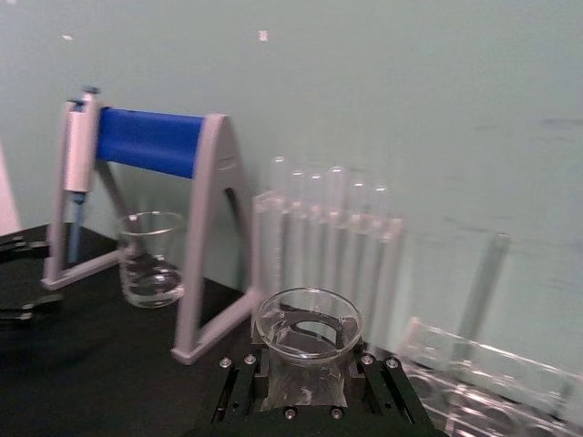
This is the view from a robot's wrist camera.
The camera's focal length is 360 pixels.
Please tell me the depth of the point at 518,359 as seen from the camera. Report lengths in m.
0.350 meters.
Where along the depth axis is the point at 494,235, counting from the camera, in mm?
341 millimeters.
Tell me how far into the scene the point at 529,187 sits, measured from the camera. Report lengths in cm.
31.4 centimeters.
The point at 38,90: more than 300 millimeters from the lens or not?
Yes.
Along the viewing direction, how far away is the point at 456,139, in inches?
13.2 inches.
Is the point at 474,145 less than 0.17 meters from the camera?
No.
